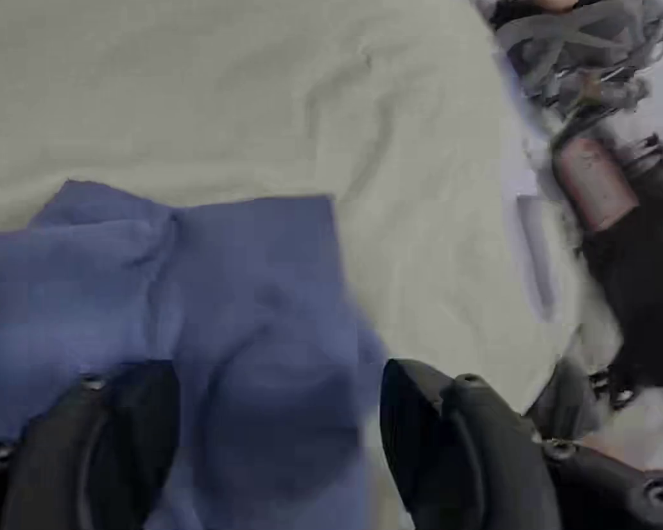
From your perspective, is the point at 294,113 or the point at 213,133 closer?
the point at 213,133

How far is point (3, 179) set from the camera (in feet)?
0.382

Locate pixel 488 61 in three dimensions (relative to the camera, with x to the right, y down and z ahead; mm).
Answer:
(340, -397, 634)

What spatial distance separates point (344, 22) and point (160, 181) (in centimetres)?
27.4

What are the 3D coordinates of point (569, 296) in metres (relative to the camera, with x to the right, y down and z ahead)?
(0.431, 0.072, 0.583)

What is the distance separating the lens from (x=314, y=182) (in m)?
0.241

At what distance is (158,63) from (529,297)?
48.8cm

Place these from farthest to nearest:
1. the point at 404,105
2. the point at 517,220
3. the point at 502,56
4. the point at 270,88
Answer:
the point at 502,56 > the point at 517,220 > the point at 404,105 > the point at 270,88

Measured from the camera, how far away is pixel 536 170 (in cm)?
59.0

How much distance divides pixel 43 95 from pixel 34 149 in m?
0.033

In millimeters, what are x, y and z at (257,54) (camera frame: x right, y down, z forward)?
(-51, -152, 231)

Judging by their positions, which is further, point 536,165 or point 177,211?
point 536,165

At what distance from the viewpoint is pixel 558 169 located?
0.469ft

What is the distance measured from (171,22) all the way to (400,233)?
0.234 metres

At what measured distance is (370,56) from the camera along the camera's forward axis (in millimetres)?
328

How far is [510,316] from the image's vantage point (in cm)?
40.1

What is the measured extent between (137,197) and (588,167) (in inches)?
8.12

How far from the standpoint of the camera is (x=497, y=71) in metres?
0.658

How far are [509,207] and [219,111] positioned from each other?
0.407 meters

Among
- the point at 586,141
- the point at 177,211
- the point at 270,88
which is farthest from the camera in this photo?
the point at 270,88

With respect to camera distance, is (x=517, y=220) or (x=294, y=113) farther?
(x=517, y=220)

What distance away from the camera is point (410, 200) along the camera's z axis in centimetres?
30.9

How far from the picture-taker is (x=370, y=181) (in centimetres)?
28.0
